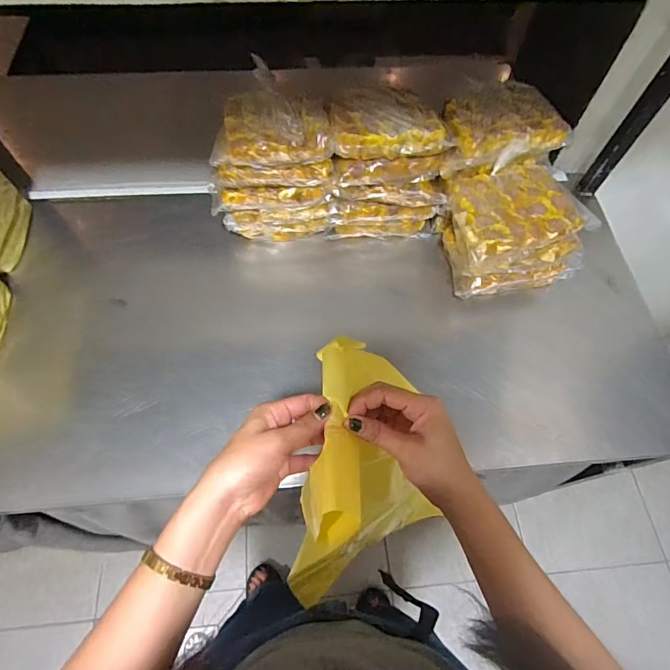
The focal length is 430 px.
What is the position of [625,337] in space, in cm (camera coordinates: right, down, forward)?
(42.0, 0.3, 61.7)

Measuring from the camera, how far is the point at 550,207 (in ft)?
1.817

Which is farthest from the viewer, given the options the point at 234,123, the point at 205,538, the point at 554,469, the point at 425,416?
the point at 554,469

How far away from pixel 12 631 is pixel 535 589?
1.422m

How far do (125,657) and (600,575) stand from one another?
4.893 feet

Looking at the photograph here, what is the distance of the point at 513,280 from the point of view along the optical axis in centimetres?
59.4

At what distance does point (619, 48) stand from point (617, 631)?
1500mm

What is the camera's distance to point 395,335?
670 mm

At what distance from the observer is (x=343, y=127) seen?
543 mm

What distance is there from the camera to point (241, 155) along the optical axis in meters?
0.544

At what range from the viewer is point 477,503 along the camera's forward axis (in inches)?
13.16

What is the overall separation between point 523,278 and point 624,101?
355 millimetres

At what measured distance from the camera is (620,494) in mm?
1269

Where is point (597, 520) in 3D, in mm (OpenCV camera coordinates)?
(803, 567, 1307)

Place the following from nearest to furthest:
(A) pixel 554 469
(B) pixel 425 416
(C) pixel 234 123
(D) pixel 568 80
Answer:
(B) pixel 425 416 < (C) pixel 234 123 < (D) pixel 568 80 < (A) pixel 554 469

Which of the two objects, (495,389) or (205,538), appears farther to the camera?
(495,389)

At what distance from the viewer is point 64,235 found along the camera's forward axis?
0.670m

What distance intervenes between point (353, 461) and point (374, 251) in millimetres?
424

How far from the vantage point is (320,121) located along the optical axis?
55.8 centimetres

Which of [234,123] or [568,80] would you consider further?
[568,80]

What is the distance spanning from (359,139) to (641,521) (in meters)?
1.358

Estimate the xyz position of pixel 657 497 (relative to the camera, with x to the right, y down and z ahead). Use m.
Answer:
(0.975, 0.492, 1.290)

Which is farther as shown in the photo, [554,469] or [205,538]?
[554,469]
